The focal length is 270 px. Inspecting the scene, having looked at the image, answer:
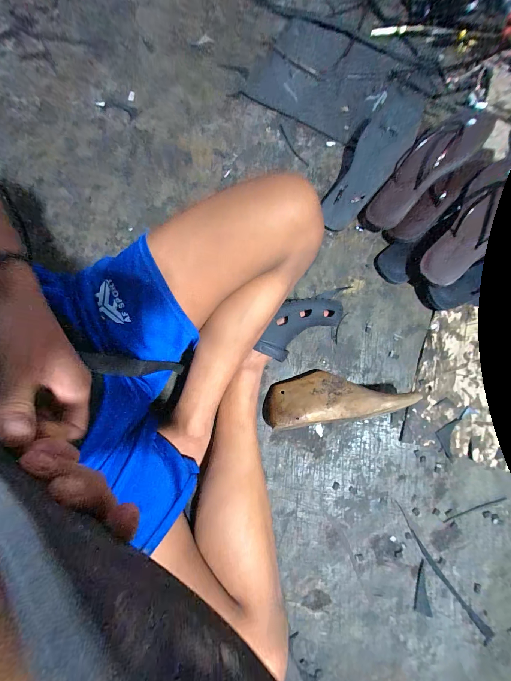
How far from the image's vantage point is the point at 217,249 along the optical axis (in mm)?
317

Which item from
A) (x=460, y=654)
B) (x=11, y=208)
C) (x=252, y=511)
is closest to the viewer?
(x=252, y=511)

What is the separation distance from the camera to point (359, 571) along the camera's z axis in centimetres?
45.5

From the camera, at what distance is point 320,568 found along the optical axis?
1.502 ft

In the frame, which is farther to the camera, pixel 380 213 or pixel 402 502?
pixel 380 213

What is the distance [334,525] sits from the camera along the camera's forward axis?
0.468 meters

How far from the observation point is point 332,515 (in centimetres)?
47.1

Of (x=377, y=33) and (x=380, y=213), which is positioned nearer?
(x=380, y=213)

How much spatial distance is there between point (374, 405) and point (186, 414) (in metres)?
0.289

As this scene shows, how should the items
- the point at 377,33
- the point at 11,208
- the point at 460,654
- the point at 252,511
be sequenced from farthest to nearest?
the point at 377,33 → the point at 11,208 → the point at 460,654 → the point at 252,511

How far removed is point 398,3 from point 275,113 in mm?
403

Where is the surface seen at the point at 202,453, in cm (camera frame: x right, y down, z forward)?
(-8.0, 16.9, 41.0)

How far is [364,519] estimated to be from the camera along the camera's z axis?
1.539ft

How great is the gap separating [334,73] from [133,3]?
524mm

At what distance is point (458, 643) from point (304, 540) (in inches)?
11.16

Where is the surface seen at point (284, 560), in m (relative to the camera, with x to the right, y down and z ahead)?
(0.049, 0.368, 0.457)

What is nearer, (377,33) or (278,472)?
(278,472)

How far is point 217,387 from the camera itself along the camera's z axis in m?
0.406

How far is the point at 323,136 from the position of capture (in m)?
0.578

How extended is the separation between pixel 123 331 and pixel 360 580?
1.782 feet

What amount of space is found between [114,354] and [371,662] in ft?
2.014

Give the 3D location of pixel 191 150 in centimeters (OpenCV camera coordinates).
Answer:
(-13.7, -40.9, 59.0)

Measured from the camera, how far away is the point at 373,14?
0.648m
